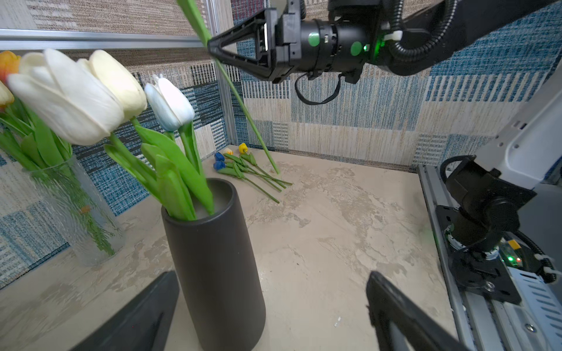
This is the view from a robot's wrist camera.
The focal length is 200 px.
Question: How should the jaws travel relative to themselves to get to the white tulip @ <67, 96>? (in cm) Reply in plain English.
Answer: The TCP reaches the white tulip @ <67, 96> after a tool-frame translation of 10.0 cm left, 7.4 cm up and 4.3 cm forward.

Question: I need the approach-axis distance from the fingertips to the black vase @ <211, 251>. (in cm) Reply in plain English.
Answer: Projected onto the approach axis, the distance from the fingertips to the black vase @ <211, 251> comes to 6.7 cm.

Question: distance left right from fingers to the black vase @ <211, 251>? (in cm) Reply in plain English.
Answer: To be in line with the black vase @ <211, 251>, the fingertips should slide 5.1 cm left.

